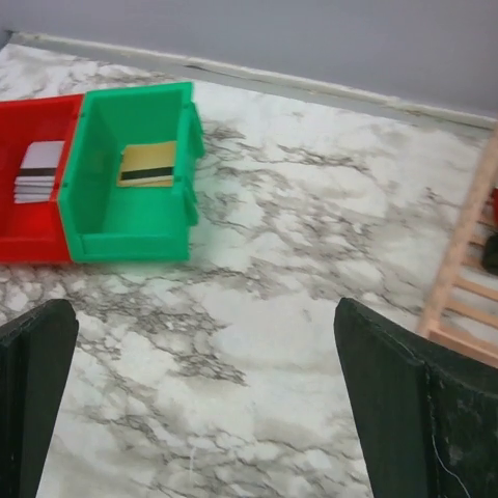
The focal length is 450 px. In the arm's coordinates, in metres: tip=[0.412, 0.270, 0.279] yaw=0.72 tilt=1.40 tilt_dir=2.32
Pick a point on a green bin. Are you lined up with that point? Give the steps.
Green bin: pixel (129, 222)
Going straight down, the gripper lands at: (269, 430)
Offset right in the image ~ -0.139 m
Offset up in the image ~ 0.216 m
Image right, in the arm's axes = (cos(yaw), sin(yaw)) = (cos(0.72), sin(0.72)) = (0.752, 0.659)
Image up, in the arm's axes = (-sin(yaw), cos(yaw)) = (-0.659, 0.752)
Move = offset right * image right + offset up * image up = -0.139 * (0.752, 0.659) + 0.216 * (-0.659, 0.752) = (-0.247, 0.071) m
New position = tip + move = (0.412, 0.270) + (-0.247, 0.071) = (0.165, 0.341) m
Distance to move = sqrt((-0.247)**2 + 0.071**2) = 0.257 m
Lined up (within 0.02 m)? 0.257 >= 0.02, so no
